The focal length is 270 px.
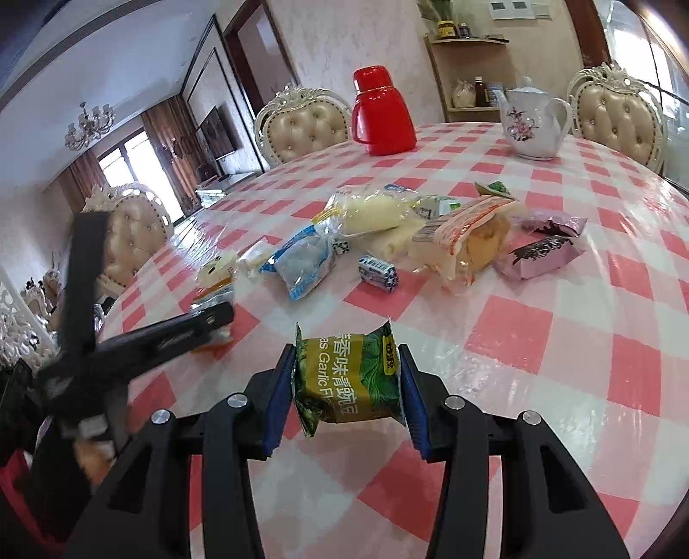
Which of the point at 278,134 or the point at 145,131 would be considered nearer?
the point at 278,134

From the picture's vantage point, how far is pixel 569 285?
0.531ft

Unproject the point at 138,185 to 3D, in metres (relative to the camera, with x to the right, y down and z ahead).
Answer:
(-1.008, -0.494, 0.927)

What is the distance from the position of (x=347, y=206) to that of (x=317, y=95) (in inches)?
52.46

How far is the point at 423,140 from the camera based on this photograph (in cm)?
62.9

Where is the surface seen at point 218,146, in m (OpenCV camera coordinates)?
(-1.882, -2.076, 3.209)

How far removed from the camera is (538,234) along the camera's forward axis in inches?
8.71

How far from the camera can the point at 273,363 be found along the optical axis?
0.198m

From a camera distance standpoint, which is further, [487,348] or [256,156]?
[256,156]

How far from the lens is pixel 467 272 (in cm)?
17.7

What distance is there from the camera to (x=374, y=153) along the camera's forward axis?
1.965ft

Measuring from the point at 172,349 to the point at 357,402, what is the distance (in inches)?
4.36

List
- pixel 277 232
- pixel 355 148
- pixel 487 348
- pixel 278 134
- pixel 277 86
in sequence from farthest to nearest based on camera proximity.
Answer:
pixel 277 86
pixel 278 134
pixel 355 148
pixel 277 232
pixel 487 348

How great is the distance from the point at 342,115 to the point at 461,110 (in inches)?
24.51

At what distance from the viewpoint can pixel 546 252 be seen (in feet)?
0.563

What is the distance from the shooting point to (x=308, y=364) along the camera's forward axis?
0.108 meters

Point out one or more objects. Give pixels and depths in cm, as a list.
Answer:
- green garlic pea packet (349, 378): 10.4 cm

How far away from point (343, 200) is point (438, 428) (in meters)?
0.209
